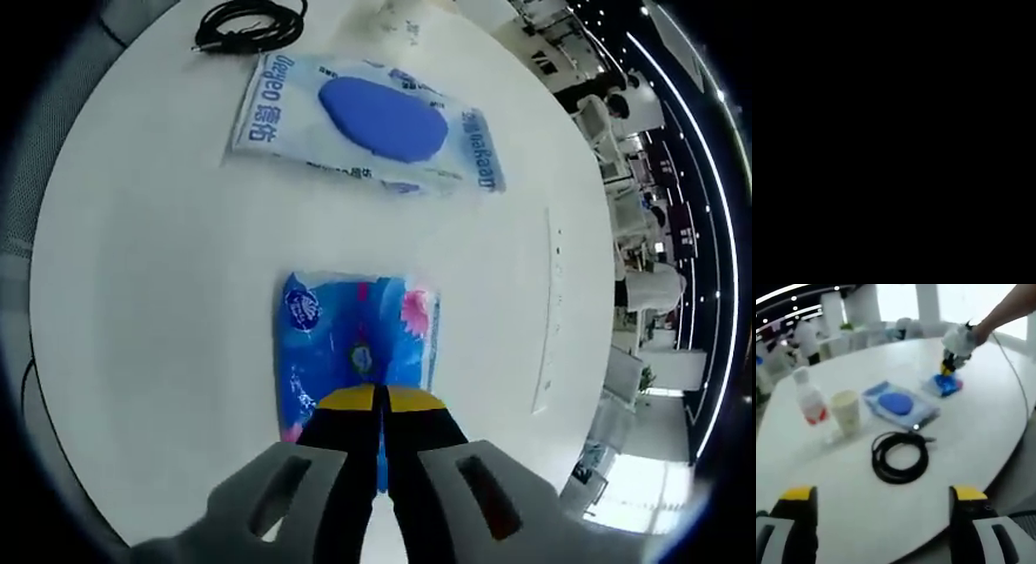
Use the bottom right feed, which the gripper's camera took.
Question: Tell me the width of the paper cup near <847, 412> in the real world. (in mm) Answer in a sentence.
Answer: The width across the paper cup near <847, 412> works out to 58 mm.

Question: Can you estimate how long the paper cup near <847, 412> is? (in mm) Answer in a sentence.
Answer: At full length, the paper cup near <847, 412> measures close to 101 mm.

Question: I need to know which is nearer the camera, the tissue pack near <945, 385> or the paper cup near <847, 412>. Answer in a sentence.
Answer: Of the tissue pack near <945, 385> and the paper cup near <847, 412>, the shallower in depth is the paper cup.

